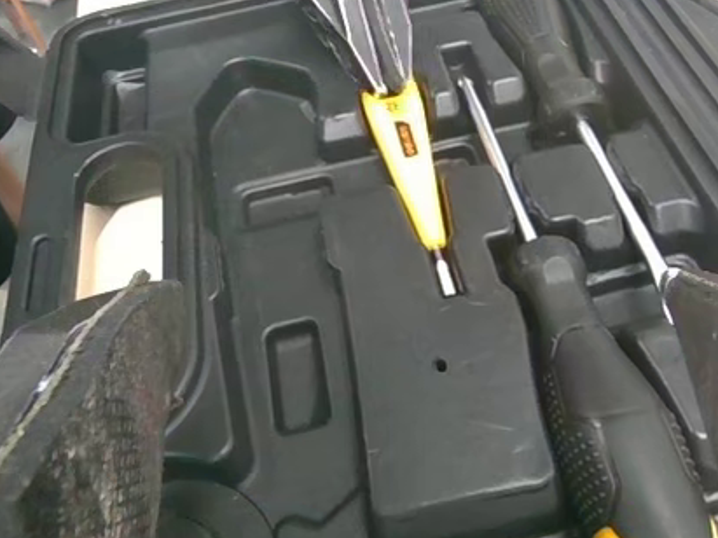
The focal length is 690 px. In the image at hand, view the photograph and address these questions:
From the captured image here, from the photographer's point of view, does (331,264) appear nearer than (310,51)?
Yes

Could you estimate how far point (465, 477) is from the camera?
0.143 metres

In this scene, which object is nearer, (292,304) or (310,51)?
(292,304)

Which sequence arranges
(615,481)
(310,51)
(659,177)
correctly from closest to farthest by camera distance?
1. (615,481)
2. (659,177)
3. (310,51)

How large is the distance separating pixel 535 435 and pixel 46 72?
18.7 centimetres

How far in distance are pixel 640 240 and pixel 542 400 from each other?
0.167ft

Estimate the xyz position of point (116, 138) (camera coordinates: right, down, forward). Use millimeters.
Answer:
(-71, -38, 200)

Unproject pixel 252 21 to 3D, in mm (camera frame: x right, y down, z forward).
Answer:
(-38, -86, 235)

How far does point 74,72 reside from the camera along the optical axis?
0.224 meters

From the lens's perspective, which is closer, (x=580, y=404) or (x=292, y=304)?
(x=580, y=404)

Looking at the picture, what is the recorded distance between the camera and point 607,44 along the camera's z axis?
20.5 cm

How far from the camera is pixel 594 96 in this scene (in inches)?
7.61

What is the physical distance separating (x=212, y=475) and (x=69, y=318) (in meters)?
0.084

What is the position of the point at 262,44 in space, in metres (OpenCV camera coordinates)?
(-0.033, -0.076, 0.229)

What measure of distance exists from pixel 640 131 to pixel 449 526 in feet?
0.389

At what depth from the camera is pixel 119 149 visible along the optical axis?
200 mm

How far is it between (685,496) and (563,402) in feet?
0.096

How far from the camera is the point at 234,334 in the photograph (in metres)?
0.175

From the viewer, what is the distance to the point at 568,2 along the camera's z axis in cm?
22.3

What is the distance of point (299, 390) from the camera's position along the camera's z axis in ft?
0.549

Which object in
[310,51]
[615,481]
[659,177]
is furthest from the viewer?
[310,51]

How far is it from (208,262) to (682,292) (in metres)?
0.122

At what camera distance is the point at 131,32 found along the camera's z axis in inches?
9.28
